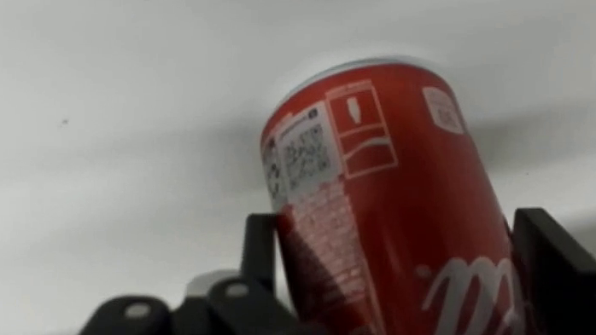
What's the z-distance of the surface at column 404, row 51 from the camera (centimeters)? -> Somewhere near 16.1 cm.
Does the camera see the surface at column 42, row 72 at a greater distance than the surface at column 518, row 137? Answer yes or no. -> no
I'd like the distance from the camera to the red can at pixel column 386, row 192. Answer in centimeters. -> The camera is 14.5 cm from the red can at pixel column 386, row 192.
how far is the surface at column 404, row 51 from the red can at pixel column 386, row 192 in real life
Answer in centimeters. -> Close to 4.0 cm.
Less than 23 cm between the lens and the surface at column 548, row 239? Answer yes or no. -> yes
